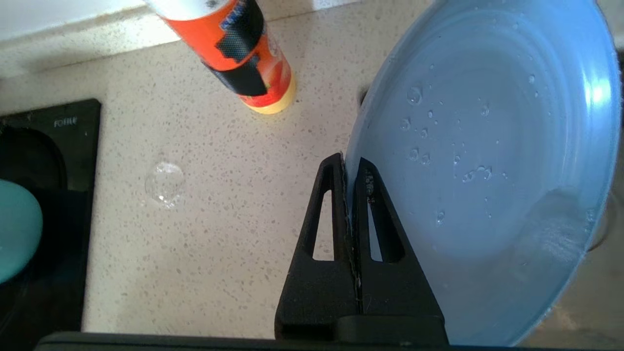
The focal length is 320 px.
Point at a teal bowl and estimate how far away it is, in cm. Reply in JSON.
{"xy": [14, 234], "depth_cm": 30.8}
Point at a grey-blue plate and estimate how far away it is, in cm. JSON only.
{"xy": [482, 161], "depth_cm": 18.0}
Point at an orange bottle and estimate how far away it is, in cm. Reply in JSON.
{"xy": [239, 53], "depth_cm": 20.5}
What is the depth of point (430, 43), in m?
0.140
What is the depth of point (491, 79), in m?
0.166
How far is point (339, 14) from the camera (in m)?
0.321
